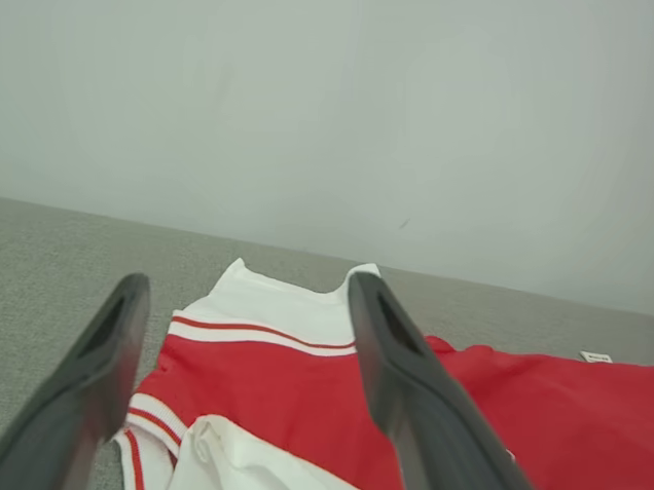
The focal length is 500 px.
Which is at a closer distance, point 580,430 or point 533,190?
point 580,430

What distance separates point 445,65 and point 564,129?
0.579 ft

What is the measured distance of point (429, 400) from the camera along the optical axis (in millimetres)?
78

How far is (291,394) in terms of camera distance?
25.5 centimetres

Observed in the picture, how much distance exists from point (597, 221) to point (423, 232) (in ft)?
0.783

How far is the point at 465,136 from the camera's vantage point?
0.639 meters

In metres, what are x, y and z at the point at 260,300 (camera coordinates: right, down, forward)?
(-0.046, 0.038, 0.339)

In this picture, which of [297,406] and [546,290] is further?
[546,290]

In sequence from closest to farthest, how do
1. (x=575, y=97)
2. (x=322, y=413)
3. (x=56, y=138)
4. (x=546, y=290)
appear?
(x=322, y=413), (x=56, y=138), (x=575, y=97), (x=546, y=290)

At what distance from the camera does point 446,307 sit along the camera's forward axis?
0.440 m

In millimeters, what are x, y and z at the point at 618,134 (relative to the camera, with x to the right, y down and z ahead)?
(356, -136, 678)

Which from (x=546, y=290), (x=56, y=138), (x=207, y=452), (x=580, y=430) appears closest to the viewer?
(x=207, y=452)

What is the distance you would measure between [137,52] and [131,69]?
1.9 cm

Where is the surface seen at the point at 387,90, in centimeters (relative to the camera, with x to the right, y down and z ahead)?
(6.6, -17.6, 59.9)

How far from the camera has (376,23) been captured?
0.569 metres

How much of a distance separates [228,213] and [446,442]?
56.5 cm

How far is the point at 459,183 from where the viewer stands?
66.1 centimetres

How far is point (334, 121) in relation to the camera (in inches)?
23.62

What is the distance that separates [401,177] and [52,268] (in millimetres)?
441

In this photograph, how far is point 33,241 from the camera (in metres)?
0.338

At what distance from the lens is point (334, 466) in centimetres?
22.6

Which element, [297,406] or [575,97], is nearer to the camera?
[297,406]

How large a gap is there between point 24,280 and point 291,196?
0.376 metres
